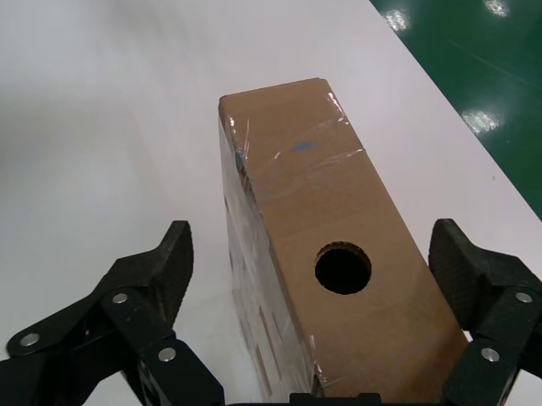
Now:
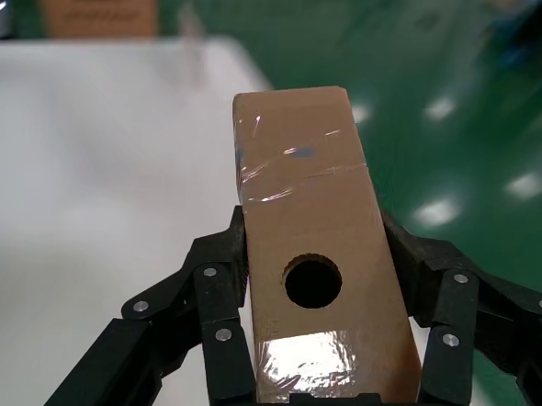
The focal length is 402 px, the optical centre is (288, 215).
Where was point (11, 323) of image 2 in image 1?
[61, 172]
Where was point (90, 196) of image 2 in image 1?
[132, 43]
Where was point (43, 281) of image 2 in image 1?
[90, 130]
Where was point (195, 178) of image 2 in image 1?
[249, 23]
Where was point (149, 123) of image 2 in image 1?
out of view
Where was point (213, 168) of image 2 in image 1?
[270, 11]
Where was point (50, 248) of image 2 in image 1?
[95, 97]
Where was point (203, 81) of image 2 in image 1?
out of view
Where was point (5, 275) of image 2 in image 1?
[49, 124]
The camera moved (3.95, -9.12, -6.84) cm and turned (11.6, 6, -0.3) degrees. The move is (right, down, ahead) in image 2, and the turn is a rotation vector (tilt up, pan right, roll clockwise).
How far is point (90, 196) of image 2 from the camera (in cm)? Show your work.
Same point in image 1: (132, 43)
Lens distortion: small
With the camera's turn undone = (132, 43) rotated by (-11.6, -6, 0.3) degrees = (94, 126)
Parallax in y = 126 − 196 = -70 px
Pixels from centre = 126 − 215 = -89 px
Depth = (focal length × move down − pixels from centre × move ahead) ÷ parallax = (402 × (-9.12) − (-89) × (-6.84)) ÷ (-70) = (-3666.24 − 608.76) ÷ (-70) = -4275 ÷ (-70) = 61.1 cm
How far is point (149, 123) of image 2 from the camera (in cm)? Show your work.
Same point in image 1: out of view, so can't triangulate
Depth ≈ 72.7 cm
